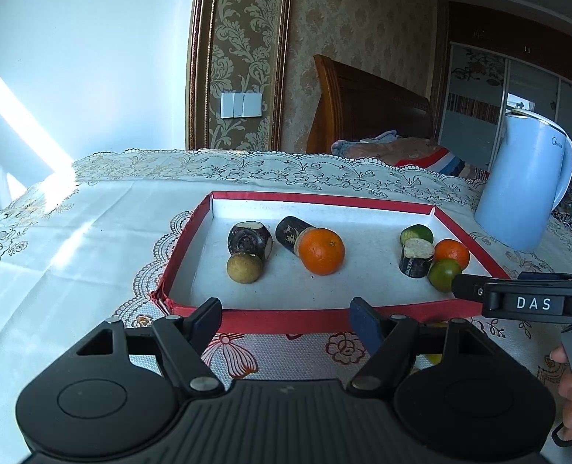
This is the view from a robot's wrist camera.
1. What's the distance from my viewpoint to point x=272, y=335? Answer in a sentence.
Point x=272, y=335 appears at a camera distance of 0.194 m.
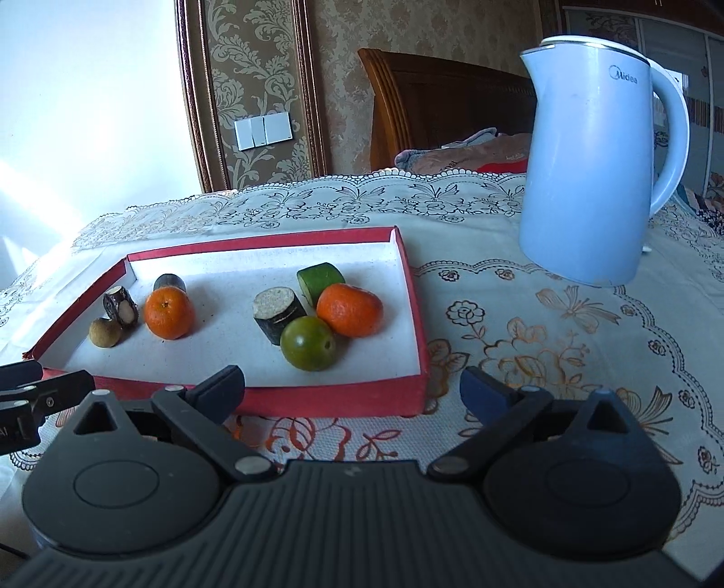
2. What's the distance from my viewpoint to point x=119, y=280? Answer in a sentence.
Point x=119, y=280 appears at a camera distance of 0.323 m.
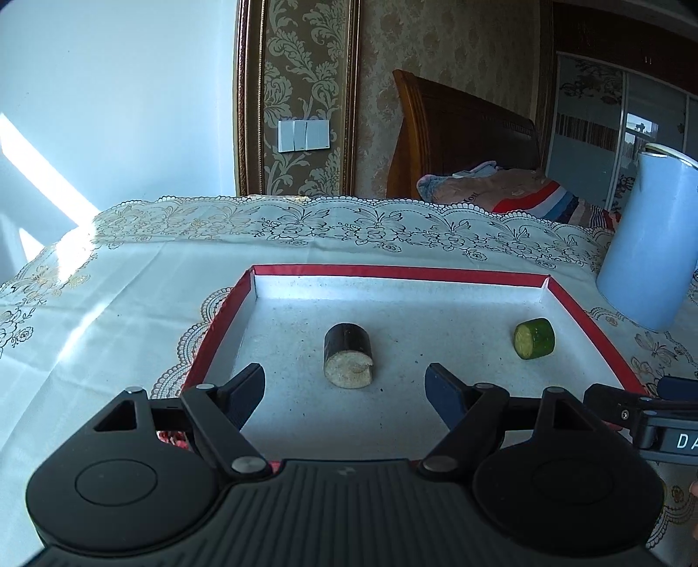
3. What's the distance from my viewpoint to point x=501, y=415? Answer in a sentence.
Point x=501, y=415 appears at a camera distance of 0.080 m.
